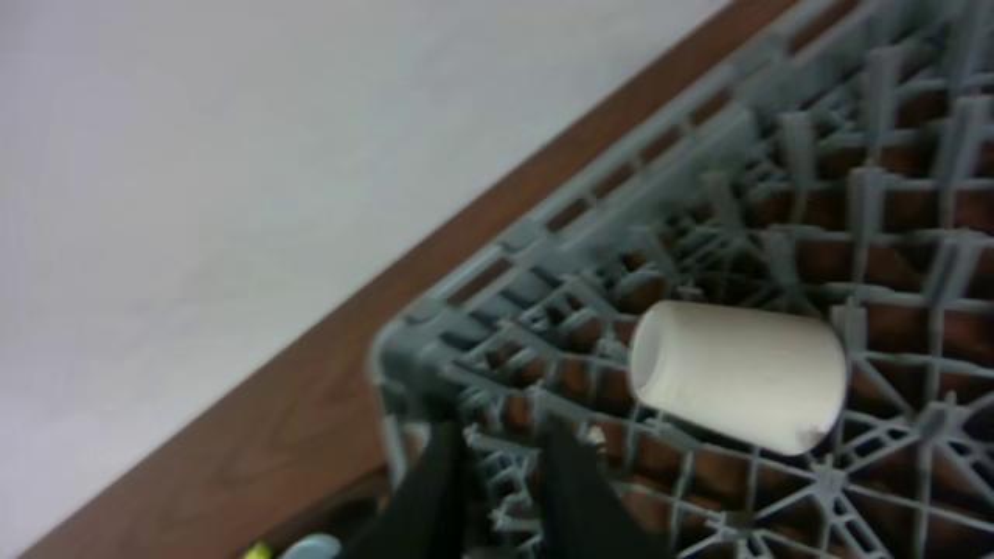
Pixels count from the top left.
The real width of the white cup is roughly 62 mm.
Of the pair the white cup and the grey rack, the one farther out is the grey rack.
